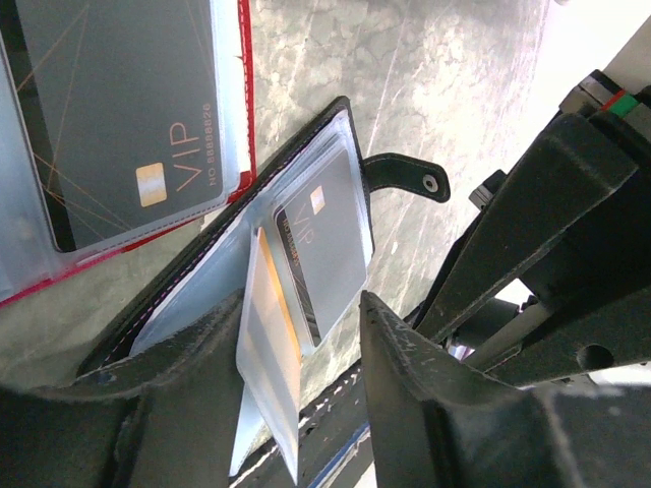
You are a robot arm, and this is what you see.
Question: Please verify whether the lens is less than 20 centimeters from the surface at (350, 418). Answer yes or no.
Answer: no

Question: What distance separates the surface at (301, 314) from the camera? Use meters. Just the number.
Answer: 0.202

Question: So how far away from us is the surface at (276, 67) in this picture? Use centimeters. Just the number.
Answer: 16.3

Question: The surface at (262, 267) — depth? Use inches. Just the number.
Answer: 6.5

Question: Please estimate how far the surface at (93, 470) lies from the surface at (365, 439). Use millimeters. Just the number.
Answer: 320

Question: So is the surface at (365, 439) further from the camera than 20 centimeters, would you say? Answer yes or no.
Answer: yes

